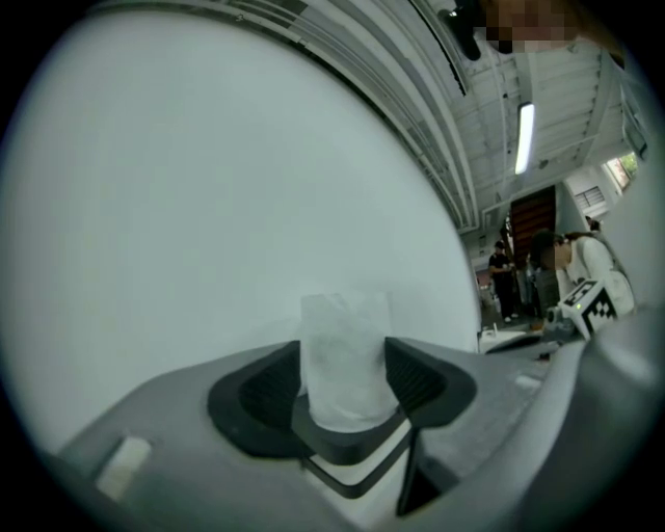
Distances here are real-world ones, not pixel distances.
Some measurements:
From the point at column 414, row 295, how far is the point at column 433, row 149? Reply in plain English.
Roughly 189.2 cm in a straight line.
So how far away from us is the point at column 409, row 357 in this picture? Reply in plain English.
Approximately 6.6 cm.
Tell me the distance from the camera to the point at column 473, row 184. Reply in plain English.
That's 174.3 cm.
